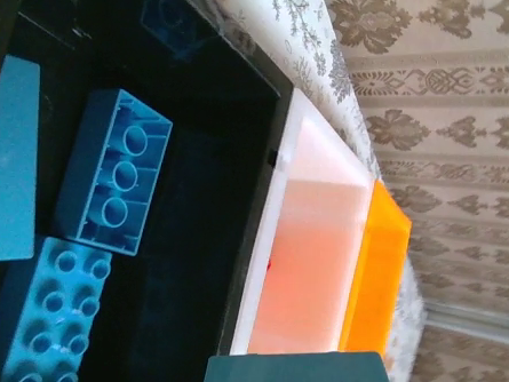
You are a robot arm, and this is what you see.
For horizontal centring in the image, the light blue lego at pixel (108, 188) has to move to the right.
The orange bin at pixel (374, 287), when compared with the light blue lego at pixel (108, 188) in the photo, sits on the right.
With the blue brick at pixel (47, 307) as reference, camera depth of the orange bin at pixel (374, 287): farther.
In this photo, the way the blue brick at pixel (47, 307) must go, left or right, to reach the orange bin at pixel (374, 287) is right.
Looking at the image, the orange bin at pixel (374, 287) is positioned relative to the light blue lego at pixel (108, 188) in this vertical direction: down.
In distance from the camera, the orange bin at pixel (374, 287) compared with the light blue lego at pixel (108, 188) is farther.
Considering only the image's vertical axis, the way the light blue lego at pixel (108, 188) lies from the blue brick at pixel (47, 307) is up.
